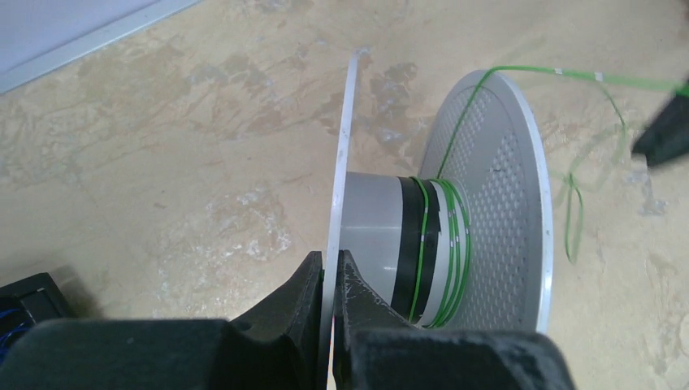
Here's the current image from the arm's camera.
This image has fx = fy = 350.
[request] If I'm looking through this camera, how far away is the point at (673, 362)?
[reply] 14.4 in
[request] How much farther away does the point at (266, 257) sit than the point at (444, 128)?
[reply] 6.4 in
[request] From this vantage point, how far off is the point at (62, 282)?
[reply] 13.8 in
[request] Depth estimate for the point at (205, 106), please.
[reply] 14.9 in
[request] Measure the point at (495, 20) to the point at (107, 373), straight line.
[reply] 18.9 in
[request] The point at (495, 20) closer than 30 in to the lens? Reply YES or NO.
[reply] YES
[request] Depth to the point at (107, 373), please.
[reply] 1.2 in
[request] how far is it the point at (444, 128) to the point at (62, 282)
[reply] 15.6 in
